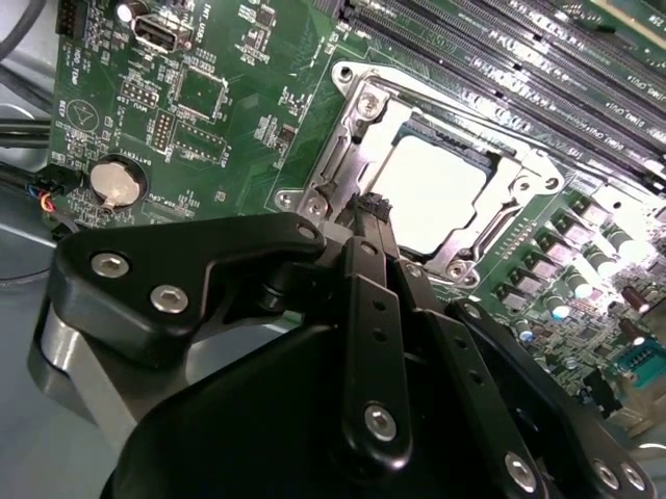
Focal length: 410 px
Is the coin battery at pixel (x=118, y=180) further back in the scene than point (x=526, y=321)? no
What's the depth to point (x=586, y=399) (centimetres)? 23.1 centimetres
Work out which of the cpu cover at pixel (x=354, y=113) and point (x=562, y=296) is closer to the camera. the cpu cover at pixel (x=354, y=113)
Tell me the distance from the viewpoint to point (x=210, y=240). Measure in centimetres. 9.1 centimetres
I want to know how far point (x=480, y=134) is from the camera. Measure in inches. 6.1 inches
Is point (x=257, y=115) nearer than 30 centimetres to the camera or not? yes
